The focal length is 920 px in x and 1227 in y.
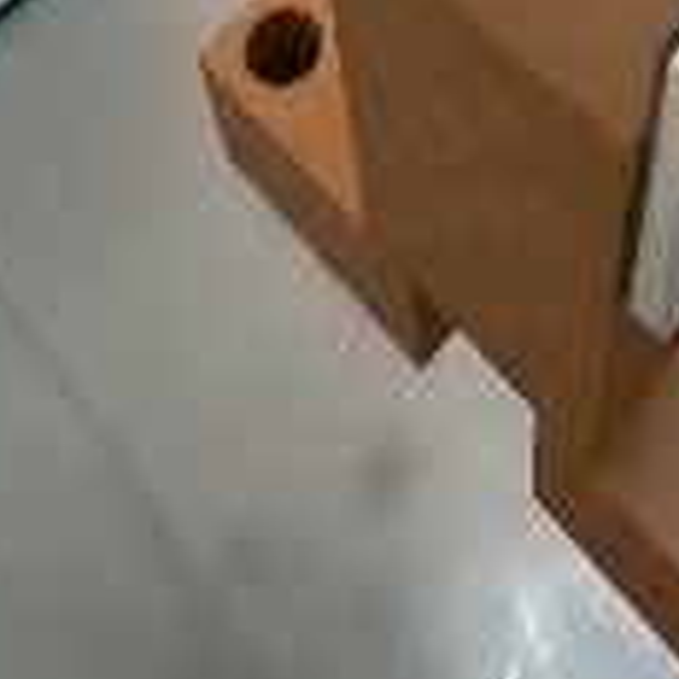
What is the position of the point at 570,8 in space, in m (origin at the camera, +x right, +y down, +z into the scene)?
(0.031, -0.033, 0.117)

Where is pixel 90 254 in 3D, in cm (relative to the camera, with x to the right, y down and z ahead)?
(-12.3, -3.3, 48.0)

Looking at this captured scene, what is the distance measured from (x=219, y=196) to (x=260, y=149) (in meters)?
0.27

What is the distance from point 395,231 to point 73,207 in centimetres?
34.7

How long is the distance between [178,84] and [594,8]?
424 millimetres

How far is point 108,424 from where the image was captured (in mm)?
442

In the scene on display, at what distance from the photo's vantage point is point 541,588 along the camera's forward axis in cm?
38.8

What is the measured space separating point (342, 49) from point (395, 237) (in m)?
0.04

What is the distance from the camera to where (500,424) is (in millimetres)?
419

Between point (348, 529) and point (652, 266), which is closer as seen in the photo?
point (652, 266)

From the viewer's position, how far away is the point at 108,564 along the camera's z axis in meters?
0.38

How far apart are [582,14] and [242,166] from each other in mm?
141

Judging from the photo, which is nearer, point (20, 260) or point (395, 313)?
point (395, 313)

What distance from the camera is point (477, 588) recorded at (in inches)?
15.43

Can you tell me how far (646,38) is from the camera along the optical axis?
4.45 inches

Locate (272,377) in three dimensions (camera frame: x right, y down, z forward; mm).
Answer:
(-30, 13, 441)

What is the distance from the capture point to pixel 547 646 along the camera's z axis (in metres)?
0.38

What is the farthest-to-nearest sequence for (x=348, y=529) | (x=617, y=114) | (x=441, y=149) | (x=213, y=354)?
1. (x=213, y=354)
2. (x=348, y=529)
3. (x=441, y=149)
4. (x=617, y=114)

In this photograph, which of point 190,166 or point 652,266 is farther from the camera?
point 190,166

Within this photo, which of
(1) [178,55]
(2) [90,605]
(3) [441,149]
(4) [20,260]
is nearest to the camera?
(3) [441,149]

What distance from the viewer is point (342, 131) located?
20.9cm

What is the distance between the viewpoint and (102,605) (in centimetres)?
36.5

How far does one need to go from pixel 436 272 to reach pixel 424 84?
4.0cm
